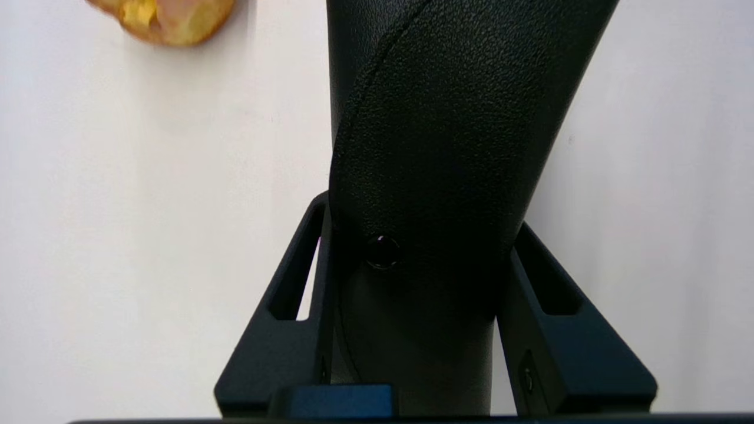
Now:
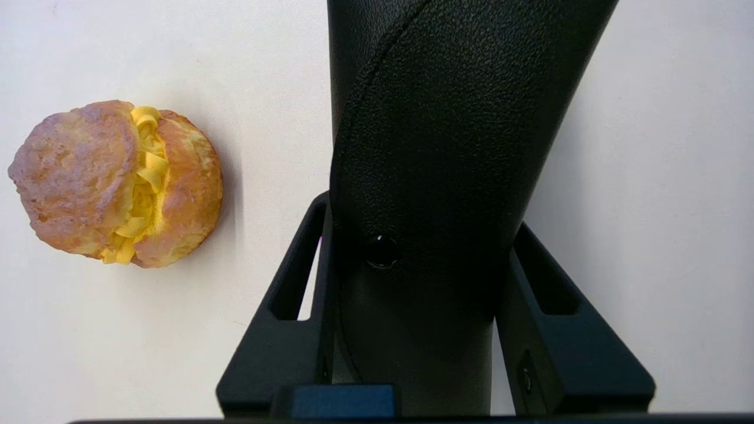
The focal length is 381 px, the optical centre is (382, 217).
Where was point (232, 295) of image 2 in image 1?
[240, 87]
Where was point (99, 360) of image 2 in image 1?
[106, 150]
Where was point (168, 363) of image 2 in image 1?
[172, 152]
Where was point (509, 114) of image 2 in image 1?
on the gripper
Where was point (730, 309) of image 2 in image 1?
[682, 104]
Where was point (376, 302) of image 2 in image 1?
on the gripper
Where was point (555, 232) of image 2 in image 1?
hidden
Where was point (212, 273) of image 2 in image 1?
[222, 66]
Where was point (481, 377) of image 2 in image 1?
on the gripper
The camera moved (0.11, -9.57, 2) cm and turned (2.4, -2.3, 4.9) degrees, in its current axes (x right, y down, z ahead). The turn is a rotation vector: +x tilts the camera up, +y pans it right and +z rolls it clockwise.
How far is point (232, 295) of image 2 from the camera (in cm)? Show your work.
In image 1: (240, 87)
Lens distortion: small
With the camera's turn undone = (240, 87) rotated by (-2.4, 2.3, -4.9) degrees = (249, 118)
Disparity in y = 118 − 295 = -177 px
Pixels from centre = 118 − 217 = -99 px
Depth = (focal length × move down − pixels from centre × move ahead) / disparity = (381 × (-9.57) − (-99) × 2) / (-177) = (-3646.17 − (-198)) / (-177) = -3448.17 / (-177) = 19.5 cm
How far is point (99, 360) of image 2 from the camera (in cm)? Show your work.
In image 1: (106, 150)
Lens distortion: small
With the camera's turn undone = (106, 150) rotated by (-2.4, 2.3, -4.9) degrees = (126, 190)
Disparity in y = 190 − 360 = -170 px
Pixels from centre = 190 − 217 = -27 px
Depth = (focal length × move down − pixels from centre × move ahead) / disparity = (381 × (-9.57) − (-27) × 2) / (-170) = (-3646.17 − (-54)) / (-170) = -3592.17 / (-170) = 21.1 cm
